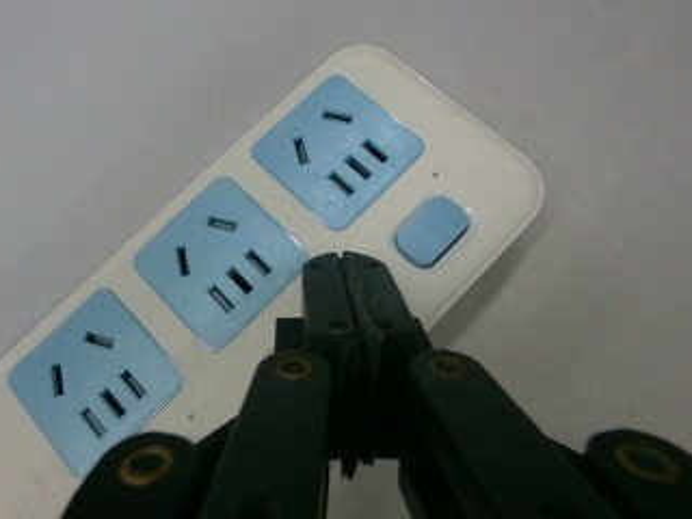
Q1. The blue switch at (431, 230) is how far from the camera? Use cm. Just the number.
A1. 11.9

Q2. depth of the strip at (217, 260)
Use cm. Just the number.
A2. 11.8

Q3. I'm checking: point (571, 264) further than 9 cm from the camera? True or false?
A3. true

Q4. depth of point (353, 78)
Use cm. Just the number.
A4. 13.3

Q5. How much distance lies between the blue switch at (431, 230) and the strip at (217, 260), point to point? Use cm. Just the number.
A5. 5.5

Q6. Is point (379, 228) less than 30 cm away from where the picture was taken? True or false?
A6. true

